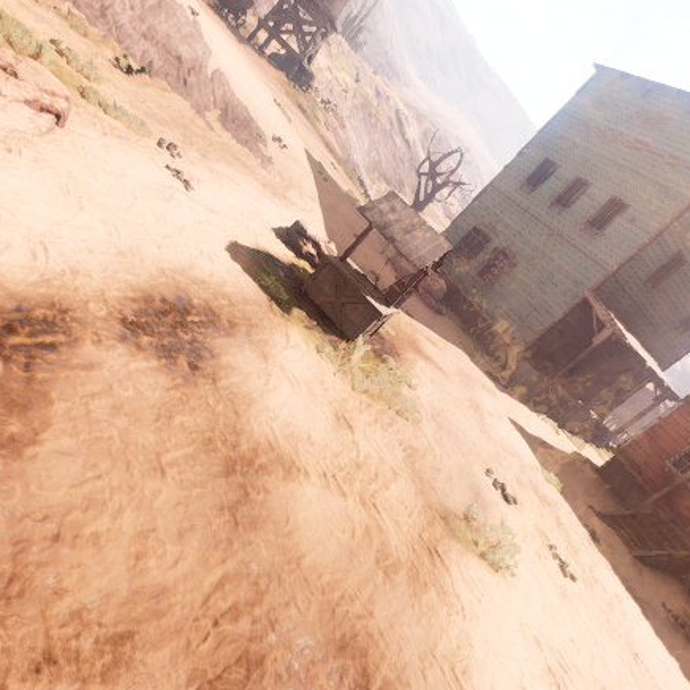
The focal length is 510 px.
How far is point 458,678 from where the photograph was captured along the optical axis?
13.9 feet

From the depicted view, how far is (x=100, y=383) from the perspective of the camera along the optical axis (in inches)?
153

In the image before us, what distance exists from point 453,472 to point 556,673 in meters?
2.80

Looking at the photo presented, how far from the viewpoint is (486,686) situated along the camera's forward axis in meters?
4.47

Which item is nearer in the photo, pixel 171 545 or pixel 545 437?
pixel 171 545

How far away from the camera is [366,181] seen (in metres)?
37.8

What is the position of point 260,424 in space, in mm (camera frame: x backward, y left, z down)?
(-5115, 876, 815)

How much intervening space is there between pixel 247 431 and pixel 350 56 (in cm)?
4820

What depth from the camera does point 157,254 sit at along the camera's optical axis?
6.28 m

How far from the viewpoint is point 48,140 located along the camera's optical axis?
6450mm

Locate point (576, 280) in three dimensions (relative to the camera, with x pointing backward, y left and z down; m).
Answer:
(-18.91, -8.33, -2.32)

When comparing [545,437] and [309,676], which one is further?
[545,437]

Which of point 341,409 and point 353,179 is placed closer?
point 341,409

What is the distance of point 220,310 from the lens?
6388mm

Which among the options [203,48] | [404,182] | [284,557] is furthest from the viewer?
[404,182]

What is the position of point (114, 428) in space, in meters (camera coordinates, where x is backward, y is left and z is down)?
(-3.67, 1.72, 0.62)

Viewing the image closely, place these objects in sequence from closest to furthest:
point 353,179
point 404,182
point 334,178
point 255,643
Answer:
point 255,643, point 334,178, point 353,179, point 404,182

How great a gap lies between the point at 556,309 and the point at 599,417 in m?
7.86

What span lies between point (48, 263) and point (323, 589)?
375cm

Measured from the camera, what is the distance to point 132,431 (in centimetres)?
376

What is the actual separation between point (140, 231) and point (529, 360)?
53.5 ft

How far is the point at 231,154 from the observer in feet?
45.7

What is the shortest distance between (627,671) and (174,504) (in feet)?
22.4
